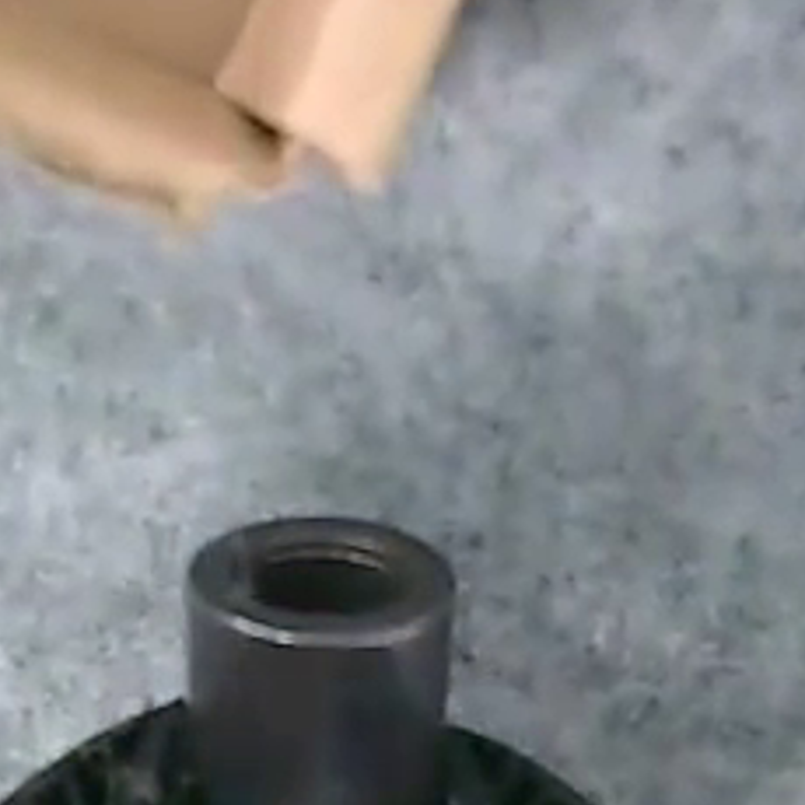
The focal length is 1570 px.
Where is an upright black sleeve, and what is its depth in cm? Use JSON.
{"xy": [320, 719], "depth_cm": 10.5}
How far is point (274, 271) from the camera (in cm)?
12.0
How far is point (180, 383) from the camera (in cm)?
12.1
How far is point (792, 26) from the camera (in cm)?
11.9
